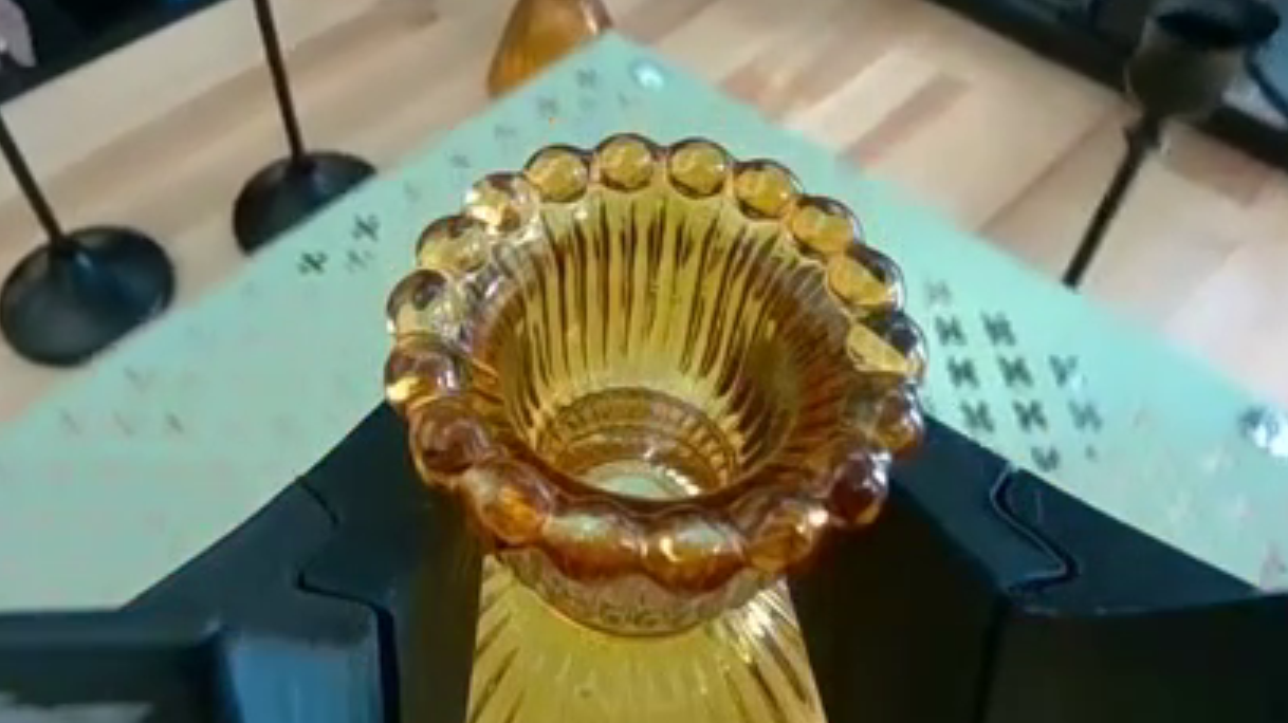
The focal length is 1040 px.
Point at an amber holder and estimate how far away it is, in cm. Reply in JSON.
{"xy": [651, 397], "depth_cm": 10.2}
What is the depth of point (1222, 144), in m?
0.478
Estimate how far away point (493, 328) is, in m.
0.091
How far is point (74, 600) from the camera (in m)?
0.196
